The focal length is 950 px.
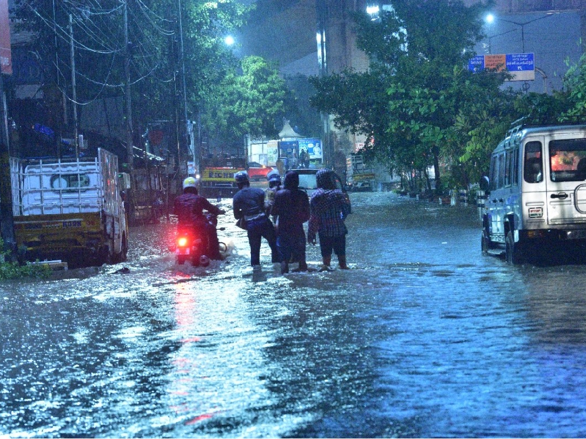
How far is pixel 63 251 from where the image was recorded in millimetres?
19534

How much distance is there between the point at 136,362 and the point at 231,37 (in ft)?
204

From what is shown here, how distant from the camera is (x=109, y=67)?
1741 inches

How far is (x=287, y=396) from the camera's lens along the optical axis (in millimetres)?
6582

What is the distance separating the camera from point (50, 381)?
7551mm

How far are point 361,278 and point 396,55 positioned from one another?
114ft

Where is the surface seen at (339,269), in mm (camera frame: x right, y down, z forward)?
(776, 841, 15989)

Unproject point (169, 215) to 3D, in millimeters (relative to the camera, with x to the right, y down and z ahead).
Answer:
(-5272, -164, 40500)

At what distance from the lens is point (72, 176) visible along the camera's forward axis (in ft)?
68.3

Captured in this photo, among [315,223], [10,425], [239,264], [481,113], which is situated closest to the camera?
[10,425]

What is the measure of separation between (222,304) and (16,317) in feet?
8.37

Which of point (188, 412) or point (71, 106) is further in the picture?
point (71, 106)

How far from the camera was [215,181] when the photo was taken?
60.6 meters

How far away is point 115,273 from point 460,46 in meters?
31.0

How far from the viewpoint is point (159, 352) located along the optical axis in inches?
338

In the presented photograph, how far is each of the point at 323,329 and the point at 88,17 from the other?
35.3 meters

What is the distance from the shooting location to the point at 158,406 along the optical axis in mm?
6397

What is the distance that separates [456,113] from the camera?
131ft

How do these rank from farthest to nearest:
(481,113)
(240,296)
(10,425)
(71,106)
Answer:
(71,106) → (481,113) → (240,296) → (10,425)

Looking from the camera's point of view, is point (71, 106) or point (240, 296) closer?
point (240, 296)

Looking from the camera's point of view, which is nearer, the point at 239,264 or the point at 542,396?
the point at 542,396

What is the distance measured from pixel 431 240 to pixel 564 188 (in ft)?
25.7

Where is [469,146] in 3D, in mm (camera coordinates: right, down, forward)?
(5932, -2439, 32005)
